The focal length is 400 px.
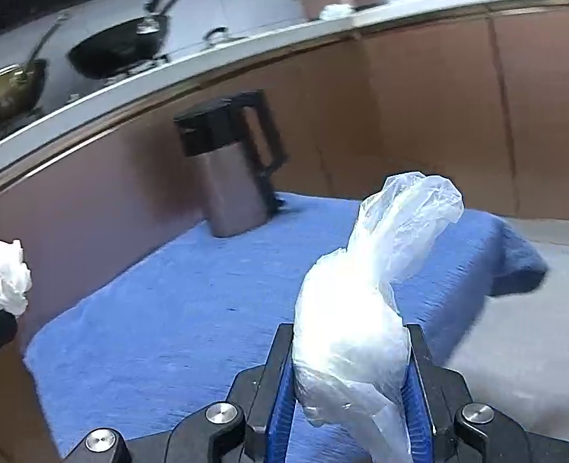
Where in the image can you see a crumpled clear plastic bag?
(361, 312)

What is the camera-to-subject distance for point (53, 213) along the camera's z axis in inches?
26.66

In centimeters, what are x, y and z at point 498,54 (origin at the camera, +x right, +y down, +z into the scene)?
(55.7, -48.4, 90.1)

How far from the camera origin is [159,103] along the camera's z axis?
802 mm

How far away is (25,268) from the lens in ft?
0.667

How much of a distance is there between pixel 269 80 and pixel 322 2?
2.483 ft

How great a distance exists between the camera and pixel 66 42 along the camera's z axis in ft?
3.603

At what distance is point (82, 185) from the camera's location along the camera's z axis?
28.03 inches

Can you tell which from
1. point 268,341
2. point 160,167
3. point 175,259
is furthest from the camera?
point 160,167

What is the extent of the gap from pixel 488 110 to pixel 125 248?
1.002 meters

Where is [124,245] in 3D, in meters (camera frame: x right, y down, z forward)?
(-0.330, 0.029, 0.783)

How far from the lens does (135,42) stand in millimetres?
926

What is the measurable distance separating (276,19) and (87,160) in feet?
4.216

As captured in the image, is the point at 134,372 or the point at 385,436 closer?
the point at 385,436

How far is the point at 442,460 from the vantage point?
0.066 m

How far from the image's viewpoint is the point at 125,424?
1.271 feet

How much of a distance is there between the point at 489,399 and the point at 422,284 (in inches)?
19.80

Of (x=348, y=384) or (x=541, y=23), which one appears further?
(x=541, y=23)
